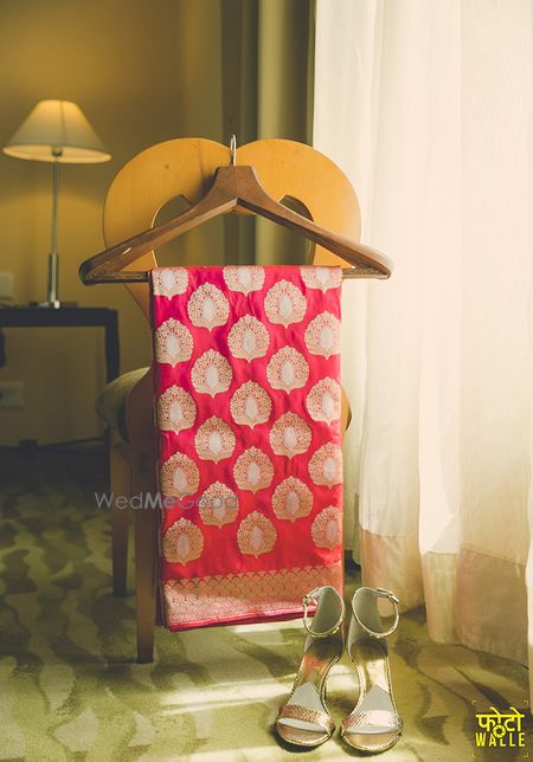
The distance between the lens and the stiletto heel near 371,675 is 177 cm.
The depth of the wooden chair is 185 cm.
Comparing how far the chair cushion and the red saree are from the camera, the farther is the chair cushion.
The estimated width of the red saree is 26 cm.
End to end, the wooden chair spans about 79 cm.
